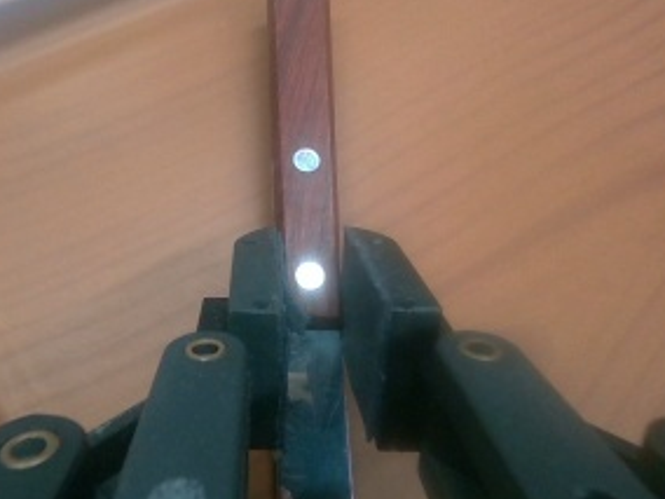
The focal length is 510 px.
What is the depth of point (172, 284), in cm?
11.9
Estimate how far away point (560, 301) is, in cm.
13.5
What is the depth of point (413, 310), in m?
0.08
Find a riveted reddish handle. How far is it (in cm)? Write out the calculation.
Location: (303, 125)
Edges: (275, 153), (333, 150)
Size in the image = √((333 - 275)² + (153 - 150)²) = 58 px
True size ≈ 1.2 cm
Distance = focal length × true size / size in the image = 510 × 1.2 / 58 = 10.6 cm
